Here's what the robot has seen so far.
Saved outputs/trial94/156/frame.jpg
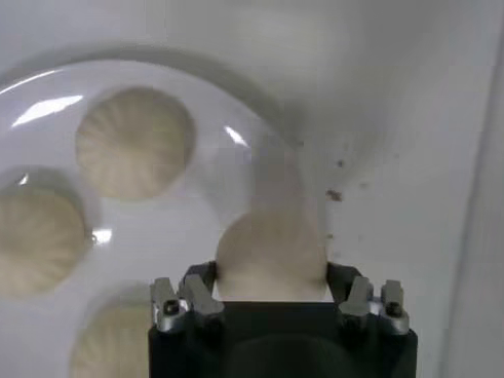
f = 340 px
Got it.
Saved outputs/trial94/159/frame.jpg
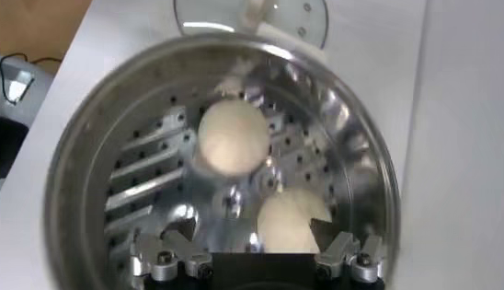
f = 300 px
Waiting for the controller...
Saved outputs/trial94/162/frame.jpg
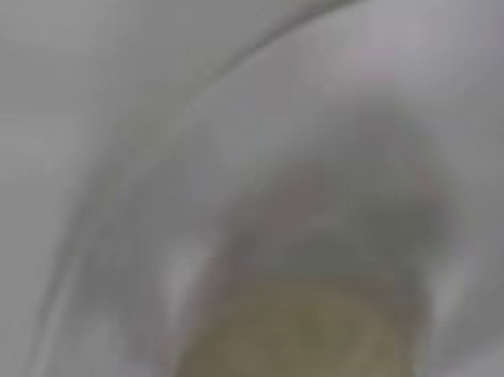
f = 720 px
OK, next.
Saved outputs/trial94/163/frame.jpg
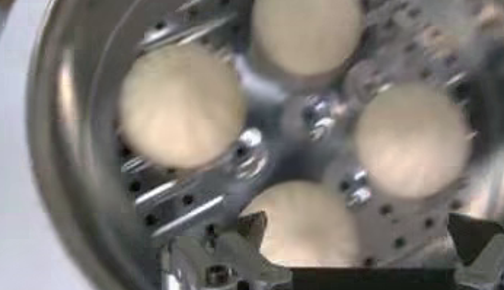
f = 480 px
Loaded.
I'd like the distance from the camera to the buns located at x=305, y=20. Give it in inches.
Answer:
11.7 inches.
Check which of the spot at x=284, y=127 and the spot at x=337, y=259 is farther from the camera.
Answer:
The spot at x=284, y=127 is deeper.
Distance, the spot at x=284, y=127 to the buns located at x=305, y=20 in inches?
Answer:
Around 2.9 inches, point to point.
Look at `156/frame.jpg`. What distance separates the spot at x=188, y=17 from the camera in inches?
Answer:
Estimated at 11.2 inches.
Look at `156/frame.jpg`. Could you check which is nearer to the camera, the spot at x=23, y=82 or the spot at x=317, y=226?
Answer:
Pretty sure it's the spot at x=23, y=82.
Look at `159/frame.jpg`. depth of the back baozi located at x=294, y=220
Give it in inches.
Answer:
11.0 inches.
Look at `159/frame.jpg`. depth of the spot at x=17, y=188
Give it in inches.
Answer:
I'd estimate 15.9 inches.
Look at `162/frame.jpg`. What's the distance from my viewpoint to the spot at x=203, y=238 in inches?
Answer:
The depth is 9.4 inches.
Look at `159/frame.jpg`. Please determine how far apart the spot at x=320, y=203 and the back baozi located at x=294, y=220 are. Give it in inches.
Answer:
It's about 1.4 inches.
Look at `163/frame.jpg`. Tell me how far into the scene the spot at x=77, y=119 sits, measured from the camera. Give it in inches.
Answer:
Around 11.8 inches.
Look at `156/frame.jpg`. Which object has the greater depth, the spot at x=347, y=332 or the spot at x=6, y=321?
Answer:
The spot at x=6, y=321 is farther.
